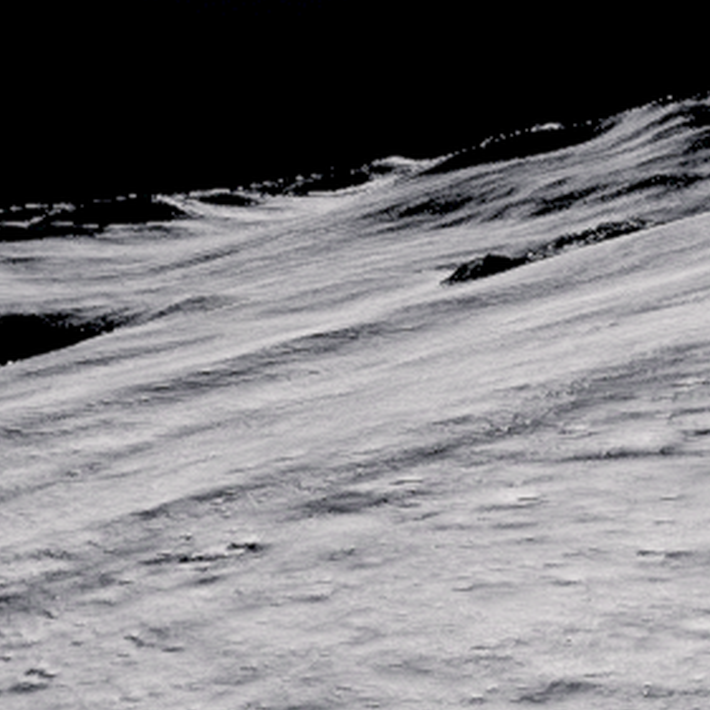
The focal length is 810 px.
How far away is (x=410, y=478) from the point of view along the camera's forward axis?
20326 mm

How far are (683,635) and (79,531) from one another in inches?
692

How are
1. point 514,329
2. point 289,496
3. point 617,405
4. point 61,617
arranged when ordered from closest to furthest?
point 61,617 → point 289,496 → point 617,405 → point 514,329

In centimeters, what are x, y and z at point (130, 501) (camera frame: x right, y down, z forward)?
(-745, 488, 2540)

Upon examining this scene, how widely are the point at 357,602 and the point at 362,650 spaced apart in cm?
179

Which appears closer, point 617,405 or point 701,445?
point 701,445

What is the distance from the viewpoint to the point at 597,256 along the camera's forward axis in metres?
66.7

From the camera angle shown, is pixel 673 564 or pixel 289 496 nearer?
pixel 673 564

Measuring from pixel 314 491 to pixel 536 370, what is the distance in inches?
480

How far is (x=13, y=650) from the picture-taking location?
14720 mm

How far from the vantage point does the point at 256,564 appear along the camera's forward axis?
16.6 metres

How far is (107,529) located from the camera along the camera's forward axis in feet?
73.7

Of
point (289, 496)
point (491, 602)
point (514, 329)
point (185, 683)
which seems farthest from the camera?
point (514, 329)

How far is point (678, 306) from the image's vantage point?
121ft

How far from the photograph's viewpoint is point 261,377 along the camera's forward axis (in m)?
49.1

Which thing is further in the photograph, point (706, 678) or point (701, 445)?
point (701, 445)

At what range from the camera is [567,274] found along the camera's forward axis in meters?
62.5

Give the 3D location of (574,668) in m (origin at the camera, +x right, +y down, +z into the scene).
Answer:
(2.74, 4.04, 10.36)

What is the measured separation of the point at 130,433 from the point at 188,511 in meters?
19.1

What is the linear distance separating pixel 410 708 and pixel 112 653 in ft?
20.6

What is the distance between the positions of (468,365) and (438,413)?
30.1ft

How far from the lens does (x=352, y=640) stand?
1226 cm

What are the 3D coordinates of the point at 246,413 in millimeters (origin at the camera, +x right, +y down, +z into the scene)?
(-5477, 3026, 39198)
